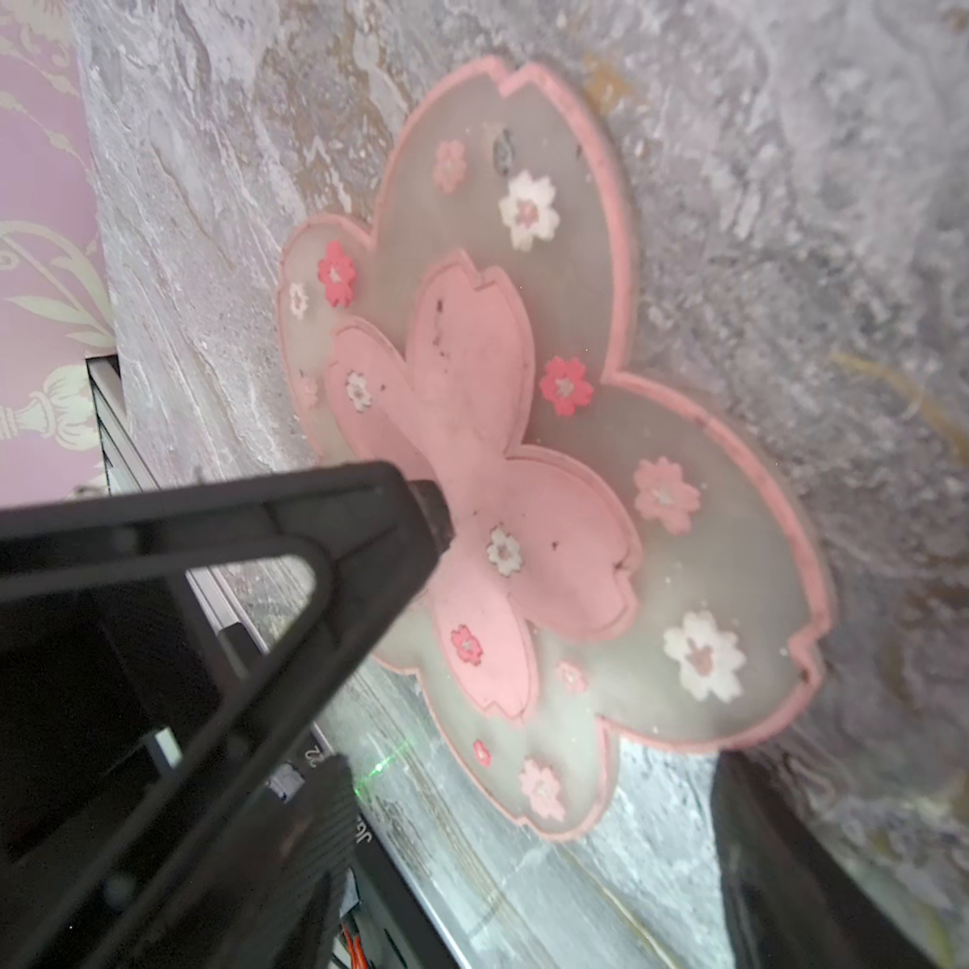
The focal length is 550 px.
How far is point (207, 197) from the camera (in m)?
0.176
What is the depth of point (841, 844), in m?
0.085
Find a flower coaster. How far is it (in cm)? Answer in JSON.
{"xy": [624, 607], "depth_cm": 10.1}
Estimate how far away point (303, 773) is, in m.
0.236
